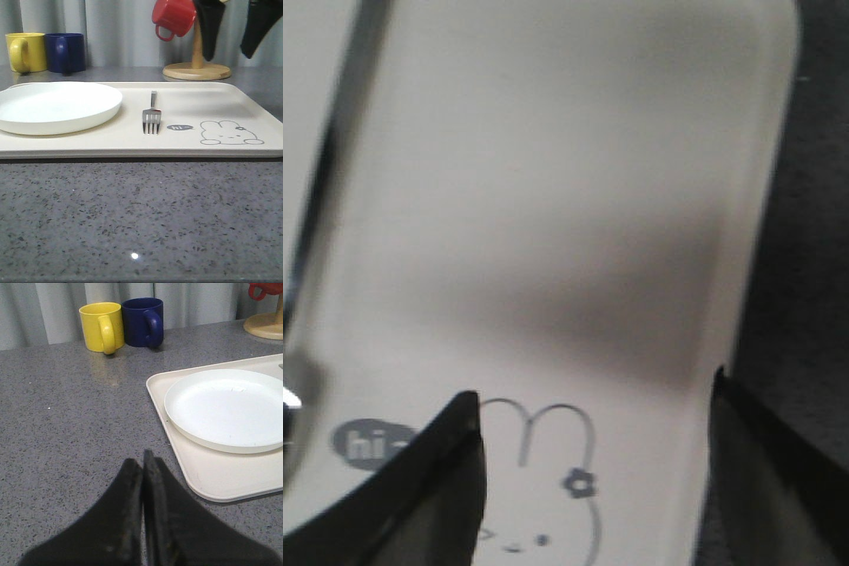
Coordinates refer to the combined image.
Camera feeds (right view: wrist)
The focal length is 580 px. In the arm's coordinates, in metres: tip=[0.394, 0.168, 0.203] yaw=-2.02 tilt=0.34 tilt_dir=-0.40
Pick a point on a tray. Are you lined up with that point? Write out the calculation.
Tray: pixel (567, 177)
Where the gripper would land: (602, 356)
Offset right in the picture ≈ -0.011 m
Offset up in the picture ≈ 0.061 m
Picture right, in the arm's axes = (cos(yaw), sin(yaw)) = (cos(-2.02), sin(-2.02)) = (-0.434, -0.901)
Picture up, in the arm's axes = (-sin(yaw), cos(yaw)) = (0.901, -0.434)
Move = offset right × picture right + offset up × picture up = -0.011 × (-0.434, -0.901) + 0.061 × (0.901, -0.434) = (0.060, -0.017) m
New position = tip + move = (0.394, 0.168) + (0.060, -0.017) = (0.454, 0.151) m
Length of the move = √(0.060² + (-0.017)²) = 0.062 m
Lined up (within 0.02 m)? 0.062 ≥ 0.02, so no
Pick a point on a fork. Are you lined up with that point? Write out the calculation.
Fork: pixel (283, 331)
Where the gripper would land: (602, 356)
Offset right in the picture ≈ -0.107 m
Offset up in the picture ≈ 0.012 m
Picture right, in the arm's axes = (cos(yaw), sin(yaw)) = (cos(-2.02), sin(-2.02)) = (-0.434, -0.901)
Picture up, in the arm's axes = (-sin(yaw), cos(yaw)) = (0.901, -0.434)
Move = offset right × picture right + offset up × picture up = -0.107 × (-0.434, -0.901) + 0.012 × (0.901, -0.434) = (0.057, 0.091) m
New position = tip + move = (0.394, 0.168) + (0.057, 0.091) = (0.451, 0.259) m
Length of the move = √(0.057² + 0.091²) = 0.107 m
Lined up (within 0.02 m)? 0.107 ≥ 0.02, so no
